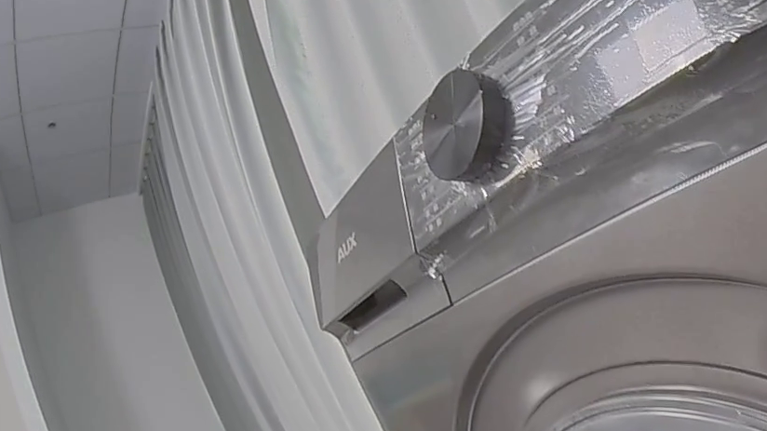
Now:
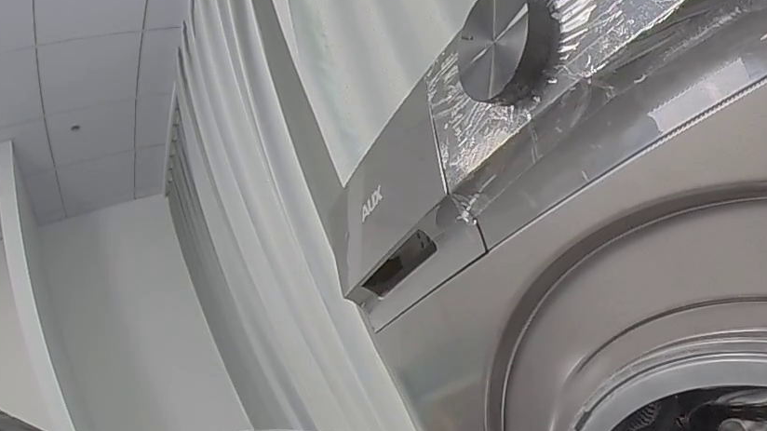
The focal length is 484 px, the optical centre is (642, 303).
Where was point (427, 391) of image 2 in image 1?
[401, 416]
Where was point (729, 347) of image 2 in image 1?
[659, 403]
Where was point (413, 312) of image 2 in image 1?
[386, 348]
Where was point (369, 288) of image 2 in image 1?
[345, 322]
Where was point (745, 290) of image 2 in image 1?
[672, 355]
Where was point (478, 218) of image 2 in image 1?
[443, 275]
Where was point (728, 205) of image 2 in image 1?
[656, 284]
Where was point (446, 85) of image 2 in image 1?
[412, 151]
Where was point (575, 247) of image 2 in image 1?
[528, 308]
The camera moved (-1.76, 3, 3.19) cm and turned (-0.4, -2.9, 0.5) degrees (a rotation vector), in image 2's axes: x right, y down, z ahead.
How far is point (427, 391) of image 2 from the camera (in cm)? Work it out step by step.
Match in image 1: (401, 416)
Lens distortion: too large to triangulate
Depth ≈ 38.1 cm
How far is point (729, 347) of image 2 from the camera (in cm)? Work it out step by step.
Match in image 1: (659, 403)
Lens distortion: small
Corrected for the turn = (659, 403) rotated by (0.4, 2.9, -0.5) degrees = (684, 400)
Shift in y = 400 - 347 = 53 px
Pixels from centre = 400 - 303 = 97 px
Depth = (focal length * move down - pixels from centre * move ahead) / shift = (484 * 3 - 97 * 3.19) / 53 = (1452 - 309.43) / 53 = 1142.57 / 53 = 21.6 cm
